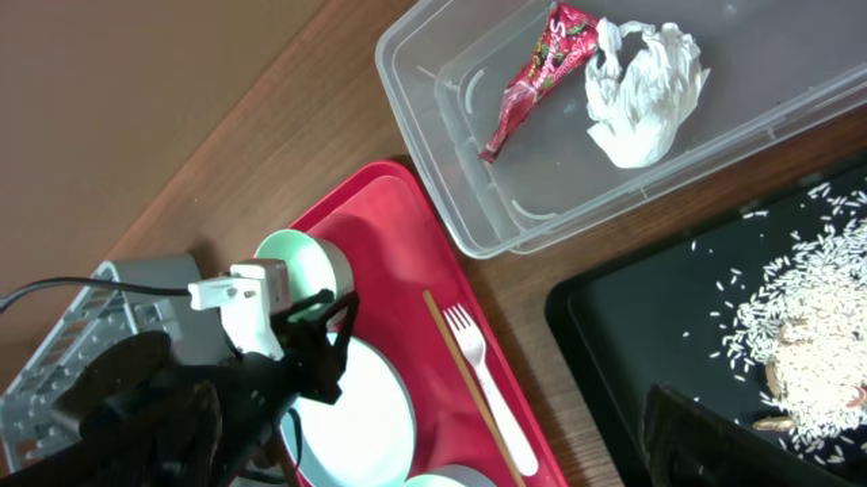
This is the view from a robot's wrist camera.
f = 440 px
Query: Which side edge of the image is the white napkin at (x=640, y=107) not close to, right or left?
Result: left
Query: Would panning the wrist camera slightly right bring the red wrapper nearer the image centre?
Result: yes
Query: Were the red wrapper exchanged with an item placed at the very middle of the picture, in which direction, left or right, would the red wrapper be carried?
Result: left
